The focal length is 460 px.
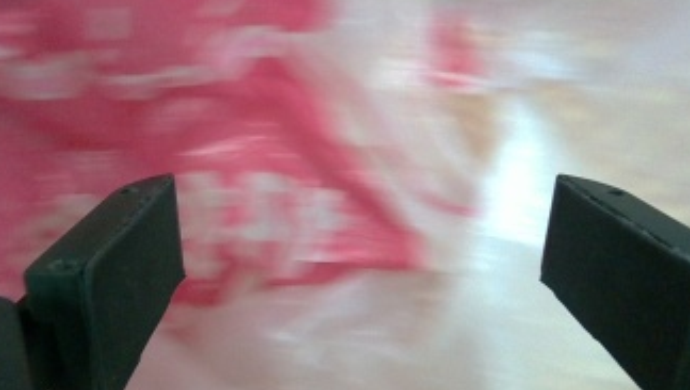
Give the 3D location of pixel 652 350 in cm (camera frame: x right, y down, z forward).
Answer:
(4.8, 2.4, 7.6)

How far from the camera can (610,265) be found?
8.4 cm

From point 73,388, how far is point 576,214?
92 mm

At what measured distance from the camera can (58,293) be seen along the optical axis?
6.3cm

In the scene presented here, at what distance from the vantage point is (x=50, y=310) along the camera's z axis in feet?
0.208

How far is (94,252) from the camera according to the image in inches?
2.63

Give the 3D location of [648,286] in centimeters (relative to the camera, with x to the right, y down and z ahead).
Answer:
(4.8, 1.4, 7.6)

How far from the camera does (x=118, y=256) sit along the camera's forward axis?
0.071 m

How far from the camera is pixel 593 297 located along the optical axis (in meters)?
0.088

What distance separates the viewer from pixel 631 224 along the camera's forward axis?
0.260 feet

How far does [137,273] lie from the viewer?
7.8 centimetres

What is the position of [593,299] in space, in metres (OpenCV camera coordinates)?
(0.045, 0.019, 0.088)

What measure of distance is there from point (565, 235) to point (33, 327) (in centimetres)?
9.4

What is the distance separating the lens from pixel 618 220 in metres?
0.082

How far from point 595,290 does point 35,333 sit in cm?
9.3
